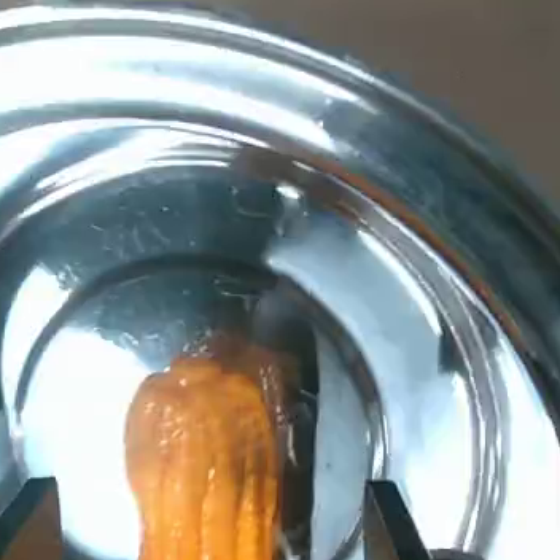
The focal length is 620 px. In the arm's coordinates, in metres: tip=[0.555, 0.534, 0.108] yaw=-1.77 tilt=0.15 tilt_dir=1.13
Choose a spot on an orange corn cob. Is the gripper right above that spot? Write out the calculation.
Orange corn cob: pixel (209, 466)
Where the gripper would land: (225, 471)
Error right in the image ~ -0.004 m
Error up in the image ~ 0.001 m
Image right, in the arm's axes = (cos(yaw), sin(yaw)) = (cos(-1.77), sin(-1.77)) = (-0.198, -0.980)
Image up, in the arm's axes = (-sin(yaw), cos(yaw)) = (0.980, -0.198)
Move = error right * image right + error up * image up = -0.004 * (-0.198, -0.980) + 0.001 * (0.980, -0.198) = (0.002, 0.004) m
Goal = tip + move = (0.555, 0.534) + (0.002, 0.004) = (0.557, 0.538) m
Distance to move = sqrt(0.002**2 + 0.004**2) = 0.004 m
Lined up (within 0.02 m)? 0.004 < 0.02, so yes
